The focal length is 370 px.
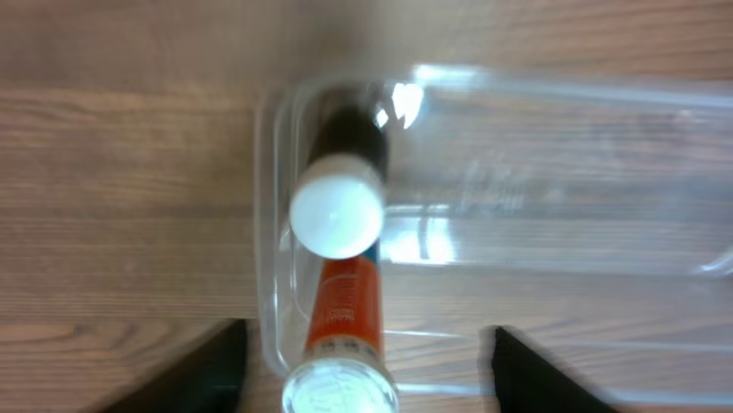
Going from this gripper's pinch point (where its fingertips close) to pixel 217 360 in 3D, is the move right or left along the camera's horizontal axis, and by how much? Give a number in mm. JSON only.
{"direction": "left", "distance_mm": 31}

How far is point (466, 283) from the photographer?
0.258 meters

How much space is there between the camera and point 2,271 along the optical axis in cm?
24.6

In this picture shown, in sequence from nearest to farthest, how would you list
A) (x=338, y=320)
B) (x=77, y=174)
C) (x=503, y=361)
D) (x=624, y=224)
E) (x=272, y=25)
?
(x=503, y=361)
(x=338, y=320)
(x=272, y=25)
(x=77, y=174)
(x=624, y=224)

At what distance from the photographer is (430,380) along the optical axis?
289mm

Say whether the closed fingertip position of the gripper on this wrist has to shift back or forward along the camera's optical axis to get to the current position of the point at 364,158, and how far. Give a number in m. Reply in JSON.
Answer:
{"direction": "forward", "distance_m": 0.030}

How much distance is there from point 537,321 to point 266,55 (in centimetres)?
25.5

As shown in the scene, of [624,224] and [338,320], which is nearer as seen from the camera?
[338,320]

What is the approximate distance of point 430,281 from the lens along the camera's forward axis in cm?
25.6

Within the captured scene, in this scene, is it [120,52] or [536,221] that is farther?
[536,221]

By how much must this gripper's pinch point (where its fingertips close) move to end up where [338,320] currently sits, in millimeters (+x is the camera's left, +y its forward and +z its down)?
(9, 28, 4)

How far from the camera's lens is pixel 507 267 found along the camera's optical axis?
0.833ft

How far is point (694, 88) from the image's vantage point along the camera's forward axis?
21.4 centimetres

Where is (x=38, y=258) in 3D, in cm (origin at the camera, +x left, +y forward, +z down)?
(21.8, 24.3, 3.4)

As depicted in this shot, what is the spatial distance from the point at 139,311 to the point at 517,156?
0.274 meters

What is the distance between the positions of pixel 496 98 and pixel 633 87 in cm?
8.0

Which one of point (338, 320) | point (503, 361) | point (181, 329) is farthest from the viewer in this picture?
point (181, 329)

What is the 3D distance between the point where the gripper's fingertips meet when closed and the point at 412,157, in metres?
0.146

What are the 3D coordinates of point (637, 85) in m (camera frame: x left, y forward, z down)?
(-0.155, 0.212, -0.070)

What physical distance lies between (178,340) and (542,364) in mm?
271

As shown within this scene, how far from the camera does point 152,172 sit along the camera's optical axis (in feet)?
0.735

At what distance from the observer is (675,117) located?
0.719 feet

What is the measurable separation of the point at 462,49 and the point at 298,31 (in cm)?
9.0

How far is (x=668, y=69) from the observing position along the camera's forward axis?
8.26 inches

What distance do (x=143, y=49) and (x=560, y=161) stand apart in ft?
0.814

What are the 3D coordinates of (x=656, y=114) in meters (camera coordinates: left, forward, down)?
(-0.171, 0.218, -0.055)

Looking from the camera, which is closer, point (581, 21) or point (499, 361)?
point (499, 361)
